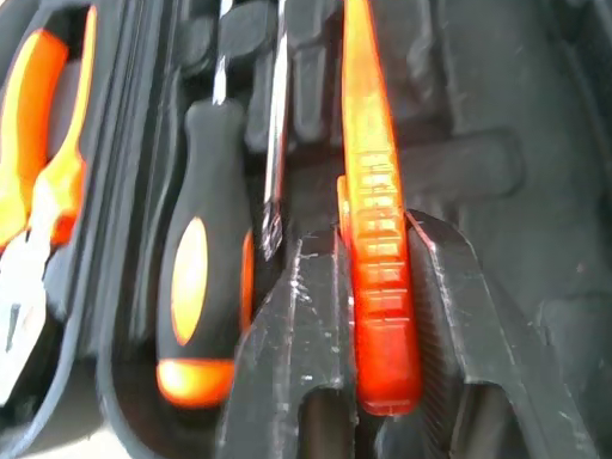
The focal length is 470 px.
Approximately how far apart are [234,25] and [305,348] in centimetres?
12.0

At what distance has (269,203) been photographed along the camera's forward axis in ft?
0.43

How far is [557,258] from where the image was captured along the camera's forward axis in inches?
4.12

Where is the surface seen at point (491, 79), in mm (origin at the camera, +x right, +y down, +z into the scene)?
(50, -40, 122)

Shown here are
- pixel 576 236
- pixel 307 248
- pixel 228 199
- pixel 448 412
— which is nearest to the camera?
pixel 448 412

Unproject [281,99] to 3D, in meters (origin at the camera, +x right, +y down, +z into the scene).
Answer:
(-0.007, -0.037, 0.134)

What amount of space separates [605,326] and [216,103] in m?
0.12

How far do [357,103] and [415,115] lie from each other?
0.02 metres

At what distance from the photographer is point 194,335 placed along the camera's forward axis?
0.12 m

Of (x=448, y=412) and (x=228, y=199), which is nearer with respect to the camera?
(x=448, y=412)

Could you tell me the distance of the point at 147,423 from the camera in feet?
0.38

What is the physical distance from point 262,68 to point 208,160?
0.111 feet

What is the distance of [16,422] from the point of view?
0.14 metres

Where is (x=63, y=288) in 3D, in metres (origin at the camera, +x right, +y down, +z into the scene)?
(-0.068, 0.017, 0.136)

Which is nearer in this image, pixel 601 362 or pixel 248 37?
pixel 601 362

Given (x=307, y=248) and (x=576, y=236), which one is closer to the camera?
(x=307, y=248)

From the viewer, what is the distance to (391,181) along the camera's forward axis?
0.305ft

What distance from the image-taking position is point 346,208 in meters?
0.10

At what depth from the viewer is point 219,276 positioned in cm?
12.1

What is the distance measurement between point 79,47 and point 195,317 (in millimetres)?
133

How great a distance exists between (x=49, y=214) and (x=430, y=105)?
0.12 m

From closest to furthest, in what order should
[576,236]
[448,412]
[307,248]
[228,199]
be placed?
[448,412] → [307,248] → [576,236] → [228,199]

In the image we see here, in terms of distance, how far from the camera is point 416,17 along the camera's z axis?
0.394ft
